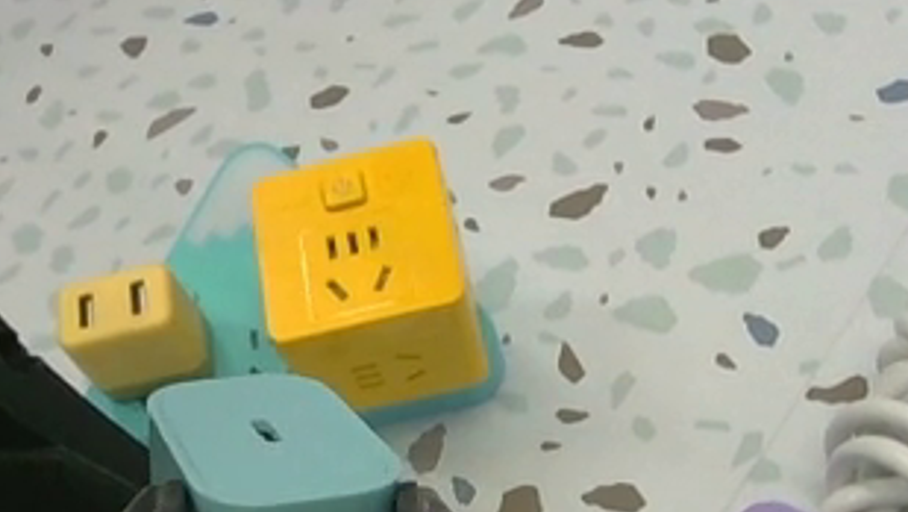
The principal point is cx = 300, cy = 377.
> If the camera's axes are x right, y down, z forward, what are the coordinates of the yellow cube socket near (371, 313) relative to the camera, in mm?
[20, -18, 329]
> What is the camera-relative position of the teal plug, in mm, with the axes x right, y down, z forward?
[-1, 12, 142]
